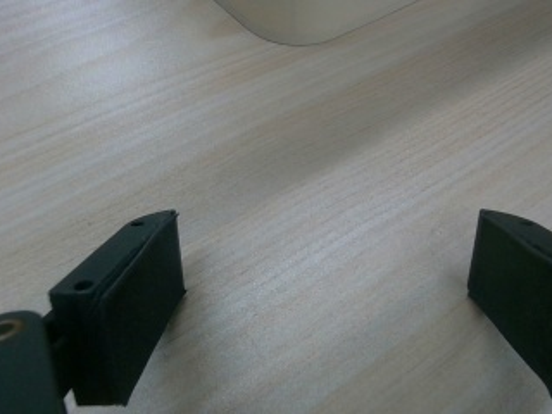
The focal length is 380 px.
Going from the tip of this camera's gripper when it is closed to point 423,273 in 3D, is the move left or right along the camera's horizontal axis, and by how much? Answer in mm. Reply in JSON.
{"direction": "right", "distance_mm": 27}

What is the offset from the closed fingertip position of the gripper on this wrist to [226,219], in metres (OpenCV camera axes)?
(-0.032, -0.004, 0.005)

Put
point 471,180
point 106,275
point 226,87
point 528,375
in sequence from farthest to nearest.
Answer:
point 226,87 > point 471,180 > point 528,375 > point 106,275

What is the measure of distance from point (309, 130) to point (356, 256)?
49 millimetres

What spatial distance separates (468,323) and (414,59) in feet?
0.34

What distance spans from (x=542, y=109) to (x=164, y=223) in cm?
14.1

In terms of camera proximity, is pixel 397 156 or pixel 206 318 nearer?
pixel 206 318

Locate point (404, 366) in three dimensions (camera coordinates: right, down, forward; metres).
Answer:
(0.034, 0.042, 0.096)

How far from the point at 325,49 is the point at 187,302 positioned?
0.367 ft

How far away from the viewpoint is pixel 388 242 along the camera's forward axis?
11.2cm

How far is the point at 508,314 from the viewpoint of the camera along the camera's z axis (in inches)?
3.01

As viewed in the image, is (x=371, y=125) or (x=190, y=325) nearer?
(x=190, y=325)

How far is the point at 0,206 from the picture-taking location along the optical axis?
4.80 inches

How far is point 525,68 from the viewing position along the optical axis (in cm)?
14.6

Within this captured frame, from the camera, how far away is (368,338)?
0.10 m

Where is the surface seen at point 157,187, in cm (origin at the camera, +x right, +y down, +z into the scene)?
(-3.8, -0.6, 12.4)

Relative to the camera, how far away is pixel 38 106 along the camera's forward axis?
142mm

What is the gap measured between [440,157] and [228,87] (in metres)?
0.08

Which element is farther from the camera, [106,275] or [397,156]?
[397,156]

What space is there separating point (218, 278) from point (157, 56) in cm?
9.8

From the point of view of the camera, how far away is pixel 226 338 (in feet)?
0.33

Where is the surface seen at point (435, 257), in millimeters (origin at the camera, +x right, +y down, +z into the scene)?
(48, 15, 109)

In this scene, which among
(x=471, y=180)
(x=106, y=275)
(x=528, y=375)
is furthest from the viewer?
(x=471, y=180)

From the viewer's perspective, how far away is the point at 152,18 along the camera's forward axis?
0.17 metres

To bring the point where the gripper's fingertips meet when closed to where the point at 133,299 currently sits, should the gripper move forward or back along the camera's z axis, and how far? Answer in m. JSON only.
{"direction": "back", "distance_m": 0.043}

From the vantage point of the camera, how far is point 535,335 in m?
0.07

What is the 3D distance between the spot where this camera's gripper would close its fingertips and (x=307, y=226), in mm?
7
